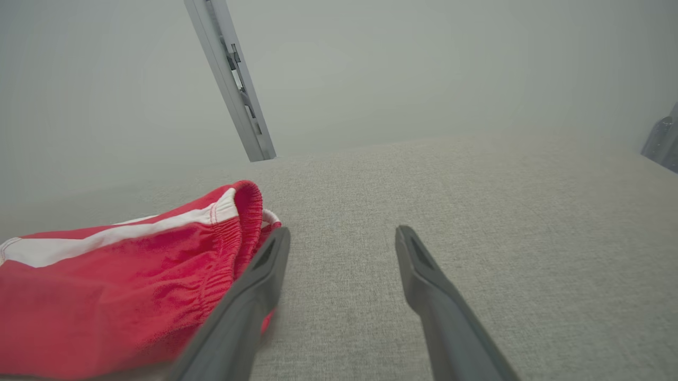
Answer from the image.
Nearer to camera: the waistband seen at (x=243, y=228), or the grey post seen at (x=233, y=79)?
waistband
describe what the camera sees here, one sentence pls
A wrist or hand-held gripper view of a pale grey fabric-like surface with a red and white garment at the left, a slanted metal post at the top, and two dark gripper fingers in front.
How much distance separates the camera from point (x=348, y=135)? Give it in millimeters. Number only.
642
Tell me the distance from the camera to point (x=378, y=293). Give it in millimeters. Number only.
163
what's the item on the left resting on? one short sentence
The red and white garment is resting on the pale grey textured surface.
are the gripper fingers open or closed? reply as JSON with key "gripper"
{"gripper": "open"}
